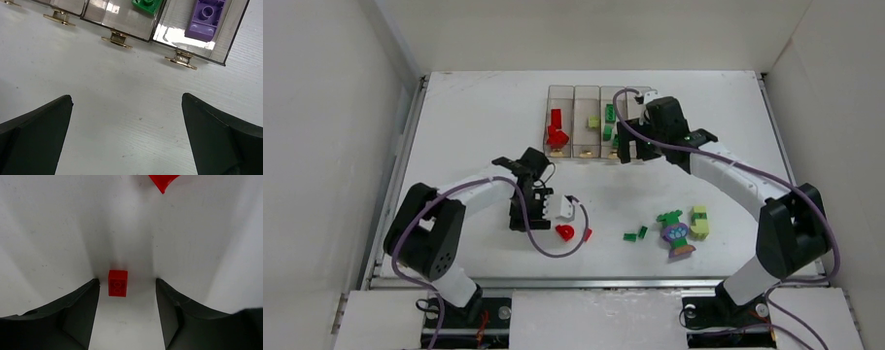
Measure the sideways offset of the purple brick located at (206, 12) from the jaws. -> 94 mm right
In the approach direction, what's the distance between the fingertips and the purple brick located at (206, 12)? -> 124 mm
